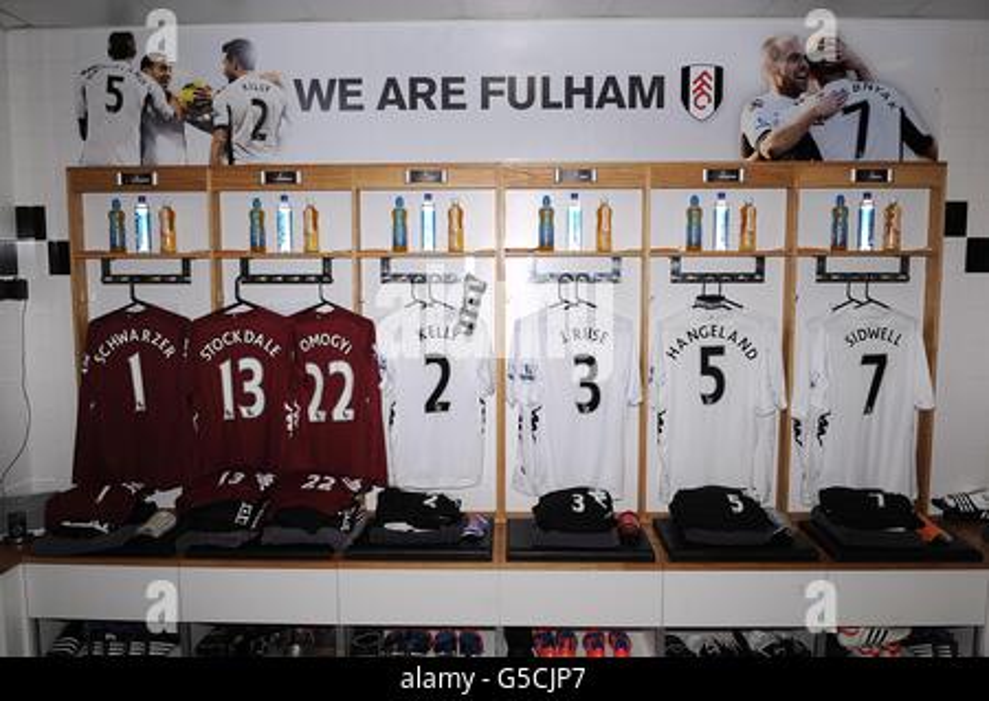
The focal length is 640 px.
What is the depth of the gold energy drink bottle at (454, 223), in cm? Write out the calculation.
Endpoints: (456, 200), (455, 253)
Physical span ≈ 22.6 cm
Span in pixels = √((456 − 455)² + (253 − 200)²) = 53 px
Depth = focal length × physical span ÷ span in pixels = 640 × 22.6 ÷ 53 = 272.9 cm
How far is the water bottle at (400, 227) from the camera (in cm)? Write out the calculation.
Endpoints: (399, 196), (399, 252)
Physical span ≈ 24.4 cm
Span in pixels = 252 − 196 = 56 px
Depth = focal length × physical span ÷ span in pixels = 640 × 24.4 ÷ 56 = 278.9 cm
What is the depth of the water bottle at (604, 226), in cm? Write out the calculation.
Endpoints: (604, 200), (604, 252)
Physical span ≈ 22.5 cm
Span in pixels = 252 − 200 = 52 px
Depth = focal length × physical span ÷ span in pixels = 640 × 22.5 ÷ 52 = 276.9 cm
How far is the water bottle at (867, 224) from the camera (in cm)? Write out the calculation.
Endpoints: (868, 192), (865, 250)
Physical span ≈ 25.1 cm
Span in pixels = √((868 − 865)² + (250 − 192)²) = 58 px
Depth = focal length × physical span ÷ span in pixels = 640 × 25.1 ÷ 58 = 277.0 cm
